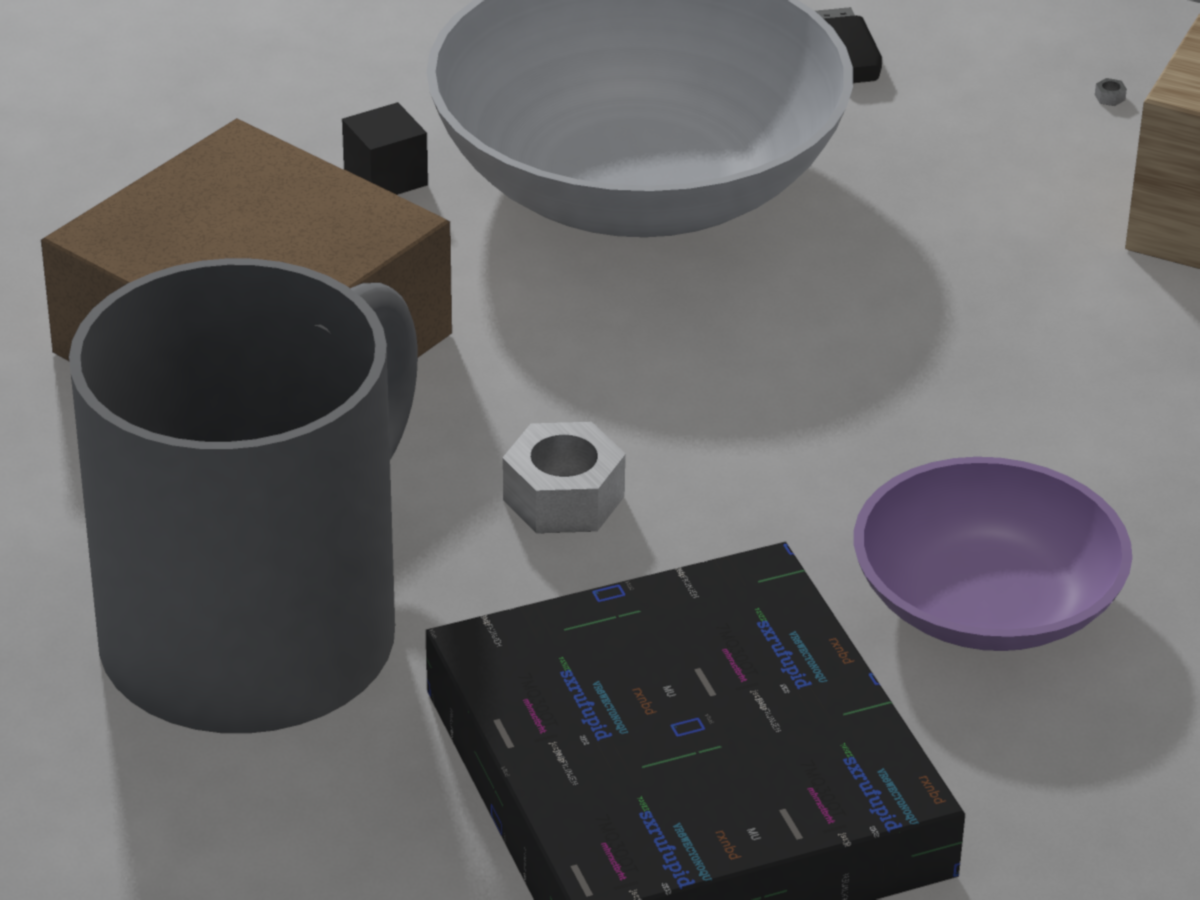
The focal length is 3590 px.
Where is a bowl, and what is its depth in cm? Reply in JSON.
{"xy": [640, 105], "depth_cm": 125.1}
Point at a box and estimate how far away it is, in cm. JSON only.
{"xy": [692, 742], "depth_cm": 97.0}
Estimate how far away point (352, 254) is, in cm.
110.9
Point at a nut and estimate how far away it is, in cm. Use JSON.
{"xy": [1110, 91], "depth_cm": 126.1}
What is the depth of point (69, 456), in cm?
110.3
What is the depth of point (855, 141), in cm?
124.3
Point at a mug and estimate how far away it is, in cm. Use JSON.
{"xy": [246, 529], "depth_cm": 96.1}
